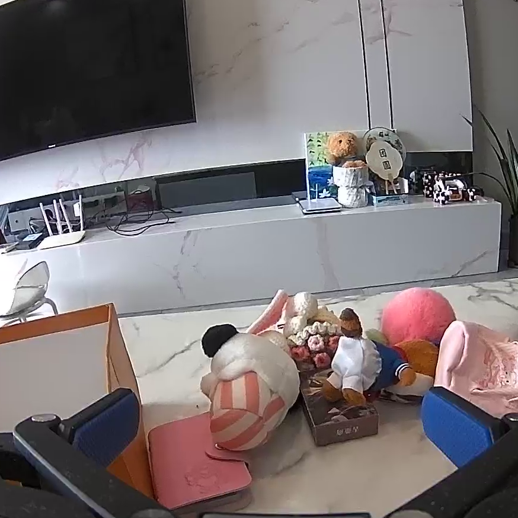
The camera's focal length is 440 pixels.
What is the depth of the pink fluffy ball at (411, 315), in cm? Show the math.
Real size ≈ 7.7 cm
Edges: (381, 316), (454, 315)
Apparent size = √((454 − 381)² + (316 − 315)²) = 73 px
Depth = focal length × real size ÷ apparent size = 440 × 7.7 ÷ 73 = 46.4 cm
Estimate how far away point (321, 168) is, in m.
1.76
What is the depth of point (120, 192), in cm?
175.5
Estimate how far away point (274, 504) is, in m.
0.30
